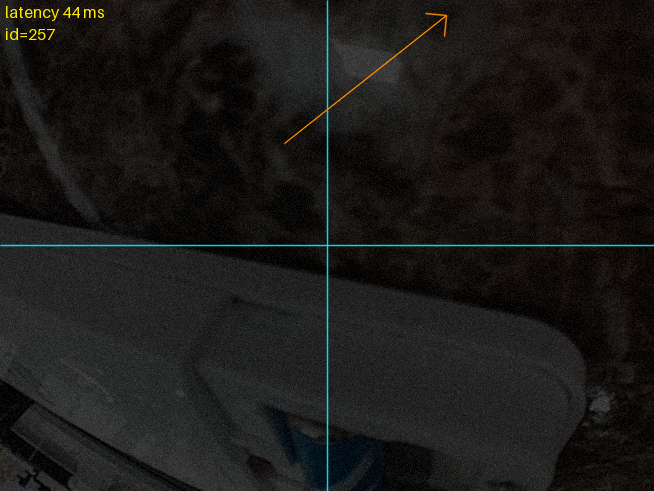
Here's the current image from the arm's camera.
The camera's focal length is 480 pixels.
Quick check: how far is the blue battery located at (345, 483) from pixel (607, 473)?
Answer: Just about 0.041 meters.
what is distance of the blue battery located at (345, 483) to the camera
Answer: Approximately 0.048 meters.
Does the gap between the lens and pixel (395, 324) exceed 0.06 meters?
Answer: no
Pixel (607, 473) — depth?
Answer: It's roughly 0.056 meters from the lens.
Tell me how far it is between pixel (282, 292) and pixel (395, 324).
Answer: Just about 0.012 meters.
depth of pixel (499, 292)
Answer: It's about 0.042 meters away.
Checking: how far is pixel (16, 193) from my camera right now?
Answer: Looks like 0.066 meters.
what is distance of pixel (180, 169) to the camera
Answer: 0.047 meters or so.
